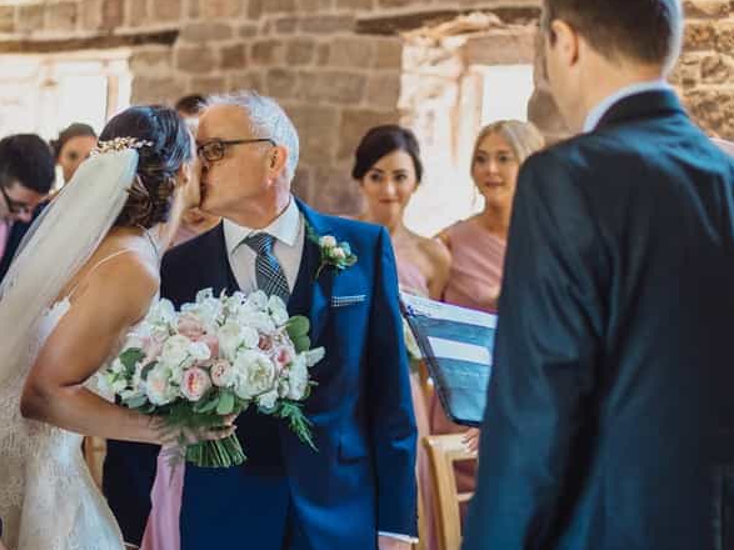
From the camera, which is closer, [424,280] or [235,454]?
[235,454]

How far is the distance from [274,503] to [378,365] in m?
0.41

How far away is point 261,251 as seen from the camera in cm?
326

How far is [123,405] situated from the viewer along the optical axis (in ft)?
9.91

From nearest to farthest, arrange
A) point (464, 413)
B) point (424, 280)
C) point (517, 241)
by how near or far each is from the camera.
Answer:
point (517, 241) < point (464, 413) < point (424, 280)

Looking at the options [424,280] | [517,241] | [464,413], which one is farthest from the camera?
[424,280]

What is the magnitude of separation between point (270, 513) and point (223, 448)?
0.20 meters

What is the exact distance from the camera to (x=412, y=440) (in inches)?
127

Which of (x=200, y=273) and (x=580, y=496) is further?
(x=200, y=273)

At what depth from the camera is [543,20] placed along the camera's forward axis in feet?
7.21

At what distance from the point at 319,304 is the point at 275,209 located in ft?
0.86

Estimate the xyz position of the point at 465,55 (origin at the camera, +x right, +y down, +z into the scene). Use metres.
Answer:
(0.55, -1.23, 7.95)

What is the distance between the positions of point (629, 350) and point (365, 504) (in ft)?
4.30

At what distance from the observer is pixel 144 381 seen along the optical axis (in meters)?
2.93

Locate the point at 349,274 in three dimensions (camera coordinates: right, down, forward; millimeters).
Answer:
(-41, -1, 3223)

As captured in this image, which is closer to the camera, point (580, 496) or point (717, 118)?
point (580, 496)

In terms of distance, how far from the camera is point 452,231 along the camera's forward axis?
626 centimetres

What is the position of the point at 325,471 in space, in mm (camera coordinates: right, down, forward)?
(-92, 437, 3105)

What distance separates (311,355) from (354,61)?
5311mm

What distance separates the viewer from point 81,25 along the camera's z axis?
949cm

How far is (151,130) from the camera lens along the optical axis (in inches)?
123

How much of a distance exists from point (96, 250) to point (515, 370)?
138 centimetres

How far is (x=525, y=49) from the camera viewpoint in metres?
7.57
